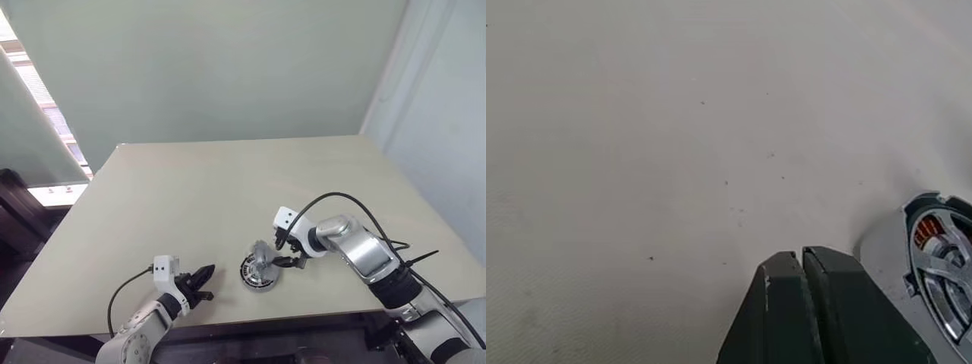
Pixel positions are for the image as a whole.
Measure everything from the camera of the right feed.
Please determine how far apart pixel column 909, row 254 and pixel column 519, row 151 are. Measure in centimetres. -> about 13.6 centimetres
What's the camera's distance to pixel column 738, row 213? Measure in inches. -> about 6.7 inches
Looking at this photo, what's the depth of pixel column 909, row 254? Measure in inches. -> about 6.8 inches
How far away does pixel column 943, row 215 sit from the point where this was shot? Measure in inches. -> about 7.8 inches
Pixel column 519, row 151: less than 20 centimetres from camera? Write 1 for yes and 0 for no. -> 1
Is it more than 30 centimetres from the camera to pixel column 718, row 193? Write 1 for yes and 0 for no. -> 0
